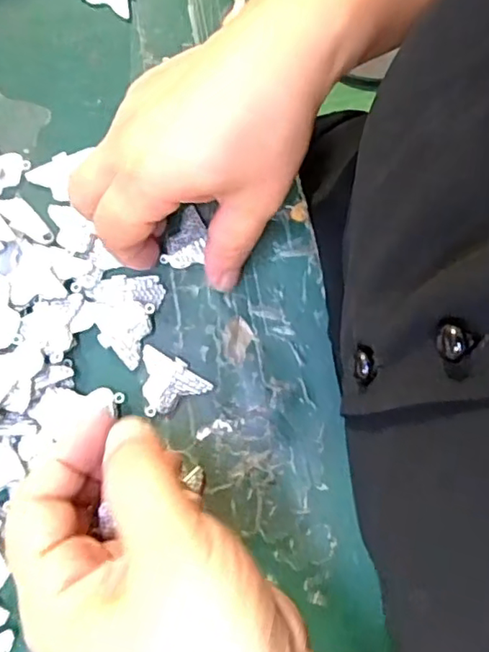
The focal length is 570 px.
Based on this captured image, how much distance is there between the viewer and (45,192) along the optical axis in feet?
0.93

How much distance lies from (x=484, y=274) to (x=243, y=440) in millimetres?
157

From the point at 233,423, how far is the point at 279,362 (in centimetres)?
3.4

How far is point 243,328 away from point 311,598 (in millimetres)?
119

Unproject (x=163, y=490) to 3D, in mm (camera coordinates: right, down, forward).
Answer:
(-25, 50, 193)

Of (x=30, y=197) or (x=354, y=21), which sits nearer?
(x=354, y=21)

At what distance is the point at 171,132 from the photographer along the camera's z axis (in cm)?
20.5

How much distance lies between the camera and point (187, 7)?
284mm

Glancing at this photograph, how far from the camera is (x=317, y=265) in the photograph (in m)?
0.28

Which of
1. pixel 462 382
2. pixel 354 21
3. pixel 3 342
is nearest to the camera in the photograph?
pixel 462 382

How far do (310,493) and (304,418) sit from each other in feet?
0.11

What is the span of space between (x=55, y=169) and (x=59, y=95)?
0.04 meters

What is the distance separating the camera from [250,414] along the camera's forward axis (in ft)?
0.90

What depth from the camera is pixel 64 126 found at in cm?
28.6

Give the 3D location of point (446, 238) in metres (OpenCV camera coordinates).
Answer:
(0.057, -0.025, 0.157)

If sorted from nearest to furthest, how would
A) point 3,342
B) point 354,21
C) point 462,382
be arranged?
point 462,382 → point 354,21 → point 3,342

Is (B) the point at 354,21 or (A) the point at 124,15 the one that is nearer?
(B) the point at 354,21

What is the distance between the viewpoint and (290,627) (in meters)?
0.20

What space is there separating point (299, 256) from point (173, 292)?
63mm

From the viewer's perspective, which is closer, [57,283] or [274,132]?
[274,132]

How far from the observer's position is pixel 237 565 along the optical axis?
185mm

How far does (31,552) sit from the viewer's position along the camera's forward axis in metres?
0.20

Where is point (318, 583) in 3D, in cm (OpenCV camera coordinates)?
(3.3, 10.9, 27.0)
